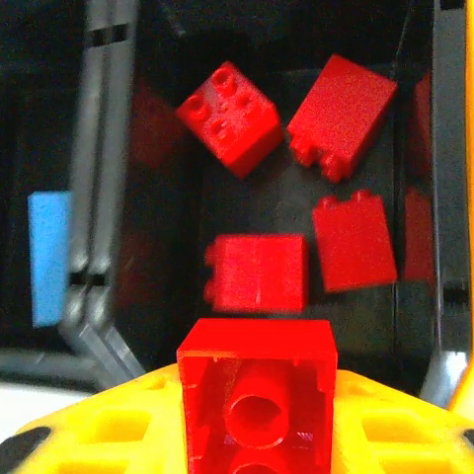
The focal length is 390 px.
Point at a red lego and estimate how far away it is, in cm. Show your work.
Pixel: (258, 377)
Edge pixels: (183, 396), (333, 396)
Size in the image = 333 - 183 = 150 px
Real size: about 2.9 cm
Depth = focal length * real size / size in the image = 390 * 2.9 / 150 = 7.5 cm
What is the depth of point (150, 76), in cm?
15.1
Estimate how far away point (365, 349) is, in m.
0.182
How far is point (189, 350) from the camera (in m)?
0.073
